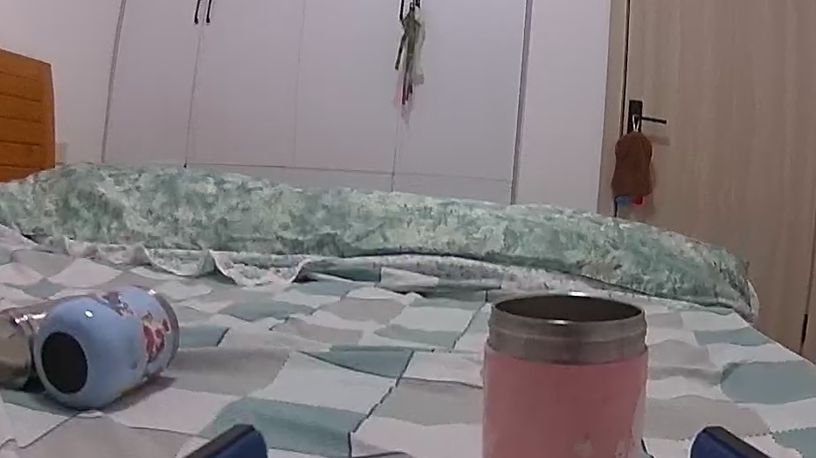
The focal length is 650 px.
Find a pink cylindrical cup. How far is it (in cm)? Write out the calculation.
Pixel: (563, 358)
Endpoints: (483, 409), (643, 412)
Span in the image = √((643 - 483)² + (412 - 409)²) = 160 px
Physical span ≈ 7.5 cm
Depth = focal length · physical span / span in the image = 650 · 7.5 / 160 = 30.5 cm
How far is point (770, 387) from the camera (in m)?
0.557
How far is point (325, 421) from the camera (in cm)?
42.1
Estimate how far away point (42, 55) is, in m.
1.823
